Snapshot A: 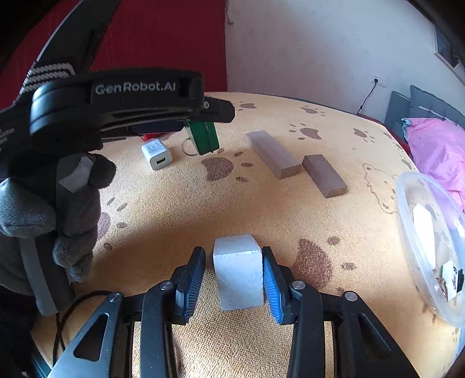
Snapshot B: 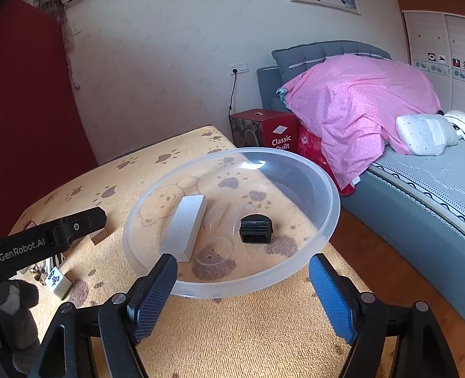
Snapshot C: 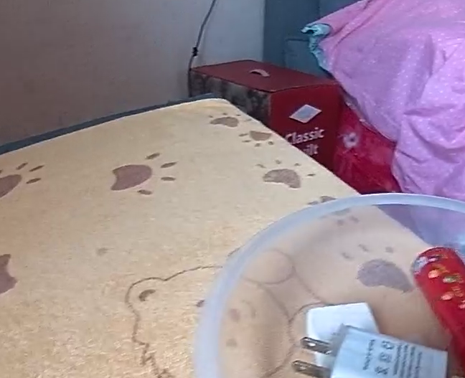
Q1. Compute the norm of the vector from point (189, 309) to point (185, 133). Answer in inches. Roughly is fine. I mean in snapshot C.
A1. 10 inches

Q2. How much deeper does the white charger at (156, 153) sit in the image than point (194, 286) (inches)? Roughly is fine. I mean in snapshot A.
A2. 5 inches

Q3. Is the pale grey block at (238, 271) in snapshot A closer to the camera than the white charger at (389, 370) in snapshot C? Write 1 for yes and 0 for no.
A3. 1

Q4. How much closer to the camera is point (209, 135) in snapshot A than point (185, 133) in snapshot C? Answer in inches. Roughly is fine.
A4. 12 inches

